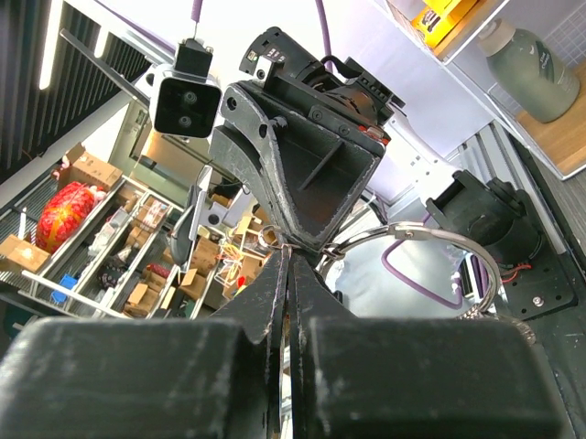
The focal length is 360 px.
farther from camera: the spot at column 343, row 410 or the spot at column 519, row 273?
The spot at column 519, row 273 is further.
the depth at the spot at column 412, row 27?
Close to 19.1 inches.
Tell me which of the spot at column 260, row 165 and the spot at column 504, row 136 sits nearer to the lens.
The spot at column 260, row 165, it seems.
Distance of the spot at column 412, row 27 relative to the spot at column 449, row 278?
That's roughly 14.5 inches.
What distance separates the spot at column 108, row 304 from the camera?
That's 127.0 inches.
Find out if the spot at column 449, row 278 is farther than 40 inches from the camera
No.
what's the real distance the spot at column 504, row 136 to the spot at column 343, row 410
Approximately 27.9 inches.
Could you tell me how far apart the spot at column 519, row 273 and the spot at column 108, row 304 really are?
It's about 136.9 inches.
